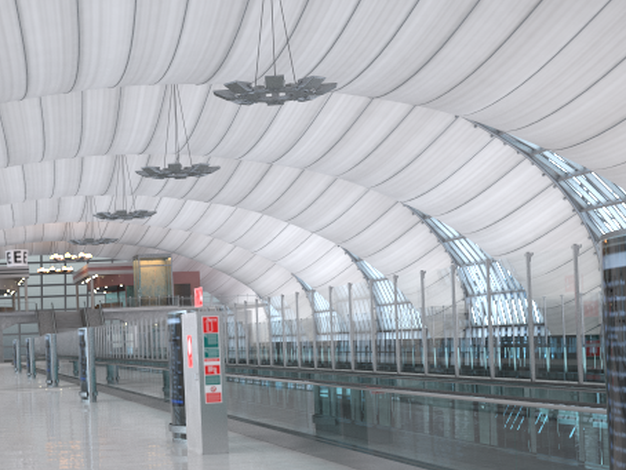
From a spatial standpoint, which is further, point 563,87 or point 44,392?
point 563,87

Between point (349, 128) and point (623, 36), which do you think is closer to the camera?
point (623, 36)

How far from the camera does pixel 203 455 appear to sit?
15.2m

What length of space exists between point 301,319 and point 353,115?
43.5 meters

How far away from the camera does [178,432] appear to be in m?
17.0

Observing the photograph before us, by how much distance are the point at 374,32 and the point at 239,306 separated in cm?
2284

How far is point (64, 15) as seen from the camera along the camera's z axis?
137 ft

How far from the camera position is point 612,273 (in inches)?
230

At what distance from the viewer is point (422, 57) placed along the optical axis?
157 ft

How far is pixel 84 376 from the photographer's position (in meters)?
30.1

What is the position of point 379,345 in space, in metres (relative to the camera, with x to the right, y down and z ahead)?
(0.92, 1.54, 17.20)

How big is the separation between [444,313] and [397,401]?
2.98 m

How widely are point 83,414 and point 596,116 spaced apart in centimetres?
3101

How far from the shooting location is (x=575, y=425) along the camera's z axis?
8797 millimetres

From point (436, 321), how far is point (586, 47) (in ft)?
112

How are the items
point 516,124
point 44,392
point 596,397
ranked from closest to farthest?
point 596,397 → point 44,392 → point 516,124

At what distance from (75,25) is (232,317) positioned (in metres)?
19.9

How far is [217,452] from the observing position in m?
15.3

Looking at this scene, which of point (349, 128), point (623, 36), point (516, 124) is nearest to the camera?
point (623, 36)

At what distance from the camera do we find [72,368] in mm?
46521

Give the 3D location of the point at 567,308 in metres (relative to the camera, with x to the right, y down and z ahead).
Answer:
(2.42, 0.72, 12.10)

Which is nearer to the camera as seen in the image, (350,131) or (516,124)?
(516,124)

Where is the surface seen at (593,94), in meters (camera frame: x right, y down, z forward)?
(10.67, -5.33, 49.27)
